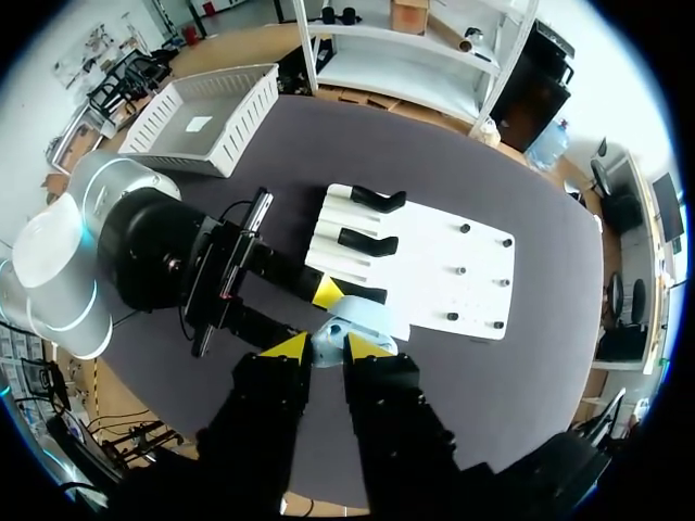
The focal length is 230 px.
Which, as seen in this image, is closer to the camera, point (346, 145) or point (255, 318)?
point (255, 318)

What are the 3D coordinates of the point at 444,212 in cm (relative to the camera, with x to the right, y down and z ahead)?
(15.9, -5.9, 30.0)

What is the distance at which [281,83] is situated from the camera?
1271 mm

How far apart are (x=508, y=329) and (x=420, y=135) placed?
1.129ft

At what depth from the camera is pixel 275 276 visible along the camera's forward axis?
0.143 m

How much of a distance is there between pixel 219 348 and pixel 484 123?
1.652 m

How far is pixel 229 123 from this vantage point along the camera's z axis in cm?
27.2

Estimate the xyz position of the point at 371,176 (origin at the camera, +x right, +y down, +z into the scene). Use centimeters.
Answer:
(5.5, -11.2, 32.1)

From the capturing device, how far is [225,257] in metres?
0.139

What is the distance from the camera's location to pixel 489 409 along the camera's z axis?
0.222 m

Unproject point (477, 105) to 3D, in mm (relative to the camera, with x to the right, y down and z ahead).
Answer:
(971, -999, 1088)

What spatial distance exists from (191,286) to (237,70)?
1.503 feet

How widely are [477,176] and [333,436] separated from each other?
450mm

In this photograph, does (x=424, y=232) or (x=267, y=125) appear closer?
(x=424, y=232)

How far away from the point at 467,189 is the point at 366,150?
17.2 centimetres

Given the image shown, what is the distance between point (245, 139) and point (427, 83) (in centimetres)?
148.7

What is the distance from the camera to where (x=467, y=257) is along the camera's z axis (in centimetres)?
27.5

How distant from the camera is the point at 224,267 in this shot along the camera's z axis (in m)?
0.140

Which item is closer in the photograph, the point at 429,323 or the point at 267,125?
the point at 429,323

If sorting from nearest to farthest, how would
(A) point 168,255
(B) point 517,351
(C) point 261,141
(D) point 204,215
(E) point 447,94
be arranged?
(A) point 168,255 → (D) point 204,215 → (B) point 517,351 → (C) point 261,141 → (E) point 447,94

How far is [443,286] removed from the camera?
26.9cm

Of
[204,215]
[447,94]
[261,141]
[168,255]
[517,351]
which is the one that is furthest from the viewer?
[447,94]

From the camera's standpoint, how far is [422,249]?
0.925 ft
